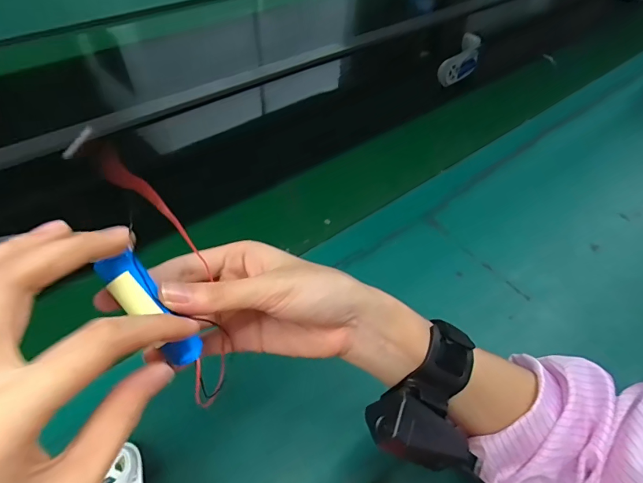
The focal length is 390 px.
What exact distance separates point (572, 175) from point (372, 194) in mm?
458

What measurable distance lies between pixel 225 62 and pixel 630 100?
4.801ft

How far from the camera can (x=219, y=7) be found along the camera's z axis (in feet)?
4.989

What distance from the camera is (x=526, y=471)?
0.906 feet

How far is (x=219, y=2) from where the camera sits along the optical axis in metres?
1.506

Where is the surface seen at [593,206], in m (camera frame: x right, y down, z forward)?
(0.529, -0.068, 0.774)

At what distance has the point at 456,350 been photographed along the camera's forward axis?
0.875 feet

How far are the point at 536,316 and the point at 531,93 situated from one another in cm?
78.8

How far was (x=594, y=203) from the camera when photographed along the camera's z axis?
2.521 feet

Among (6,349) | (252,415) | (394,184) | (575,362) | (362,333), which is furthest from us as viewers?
(394,184)

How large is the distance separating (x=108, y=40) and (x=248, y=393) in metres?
1.604

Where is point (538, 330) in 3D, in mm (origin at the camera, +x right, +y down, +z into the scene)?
(257, 105, 470)

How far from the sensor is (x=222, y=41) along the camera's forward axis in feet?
5.323

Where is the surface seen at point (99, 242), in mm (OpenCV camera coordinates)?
(-98, 0, 173)

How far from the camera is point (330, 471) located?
34.1 centimetres

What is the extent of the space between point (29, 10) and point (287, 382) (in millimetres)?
1479

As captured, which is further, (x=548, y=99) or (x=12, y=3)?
(x=12, y=3)

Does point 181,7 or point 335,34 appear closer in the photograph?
point 181,7

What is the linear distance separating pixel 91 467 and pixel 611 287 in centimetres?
57.5

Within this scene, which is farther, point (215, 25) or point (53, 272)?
point (215, 25)

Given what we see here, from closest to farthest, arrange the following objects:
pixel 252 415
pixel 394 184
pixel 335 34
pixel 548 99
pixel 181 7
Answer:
pixel 252 415
pixel 394 184
pixel 548 99
pixel 181 7
pixel 335 34

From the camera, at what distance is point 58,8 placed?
128.3 centimetres

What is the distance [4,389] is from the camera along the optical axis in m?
0.129
